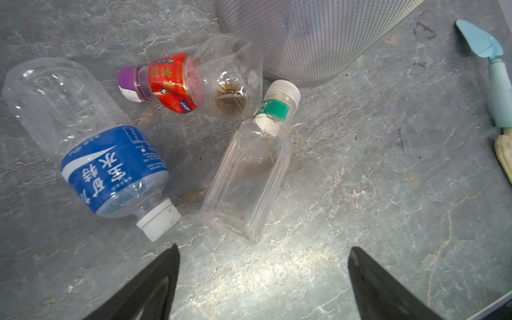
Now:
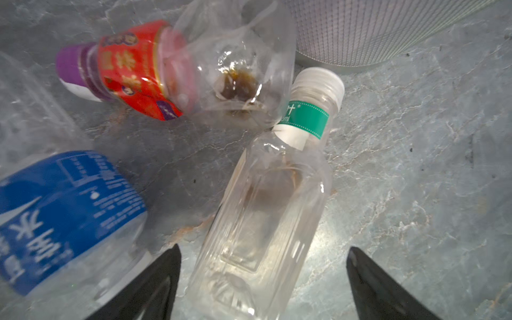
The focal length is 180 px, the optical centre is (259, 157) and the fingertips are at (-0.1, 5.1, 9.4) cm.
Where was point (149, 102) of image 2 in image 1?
[174, 100]
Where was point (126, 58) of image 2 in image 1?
[167, 71]
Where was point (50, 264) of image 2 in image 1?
[119, 184]
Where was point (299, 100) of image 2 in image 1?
[270, 99]
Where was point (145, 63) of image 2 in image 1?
[177, 74]
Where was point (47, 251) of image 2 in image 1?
[118, 176]
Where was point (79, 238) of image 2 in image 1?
[135, 171]
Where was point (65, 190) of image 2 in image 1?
[128, 144]
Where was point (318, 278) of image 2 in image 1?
[294, 233]
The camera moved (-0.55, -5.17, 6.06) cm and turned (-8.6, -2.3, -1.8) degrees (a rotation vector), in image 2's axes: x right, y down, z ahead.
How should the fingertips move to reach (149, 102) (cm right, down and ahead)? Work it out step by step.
Same point in image 1: (174, 100)
Lens distortion: small, but non-square pixels can throw off triangulation
Depth: about 11.7 cm
Right of the camera: about -7.1 cm
Down from the camera: about -3.4 cm
From the fingertips = (right, down, depth) - fingertips = (-7.1, -3.4, 11.7) - (-0.1, 5.1, 9.4) = (-7.0, -8.5, 2.3) cm
Is that point where the fingertips would close? no
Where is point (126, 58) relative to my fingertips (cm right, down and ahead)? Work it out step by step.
Same point in image 1: (167, 71)
Lens distortion: small
Without the rotation = (167, 71) rotated by (8.6, 2.3, 1.8) degrees = (172, 34)
Parallax in x = 172 - 126 = 46 px
Pixels from centre = 172 - 259 = -87 px
Depth = (focal length * move right - pixels from centre * move ahead) / parallax = (180 * (-0.55) - (-87) * 6.06) / 46 = (-99 - (-527.22)) / 46 = 428.22 / 46 = 9.3 cm
Right of the camera: about -6.9 cm
Down from the camera: about -4.8 cm
From the fingertips = (right, down, depth) - fingertips = (-6.9, -4.8, 9.3) - (-0.1, 5.1, 9.4) = (-6.8, -9.9, -0.1) cm
Is that point where the fingertips would close? no
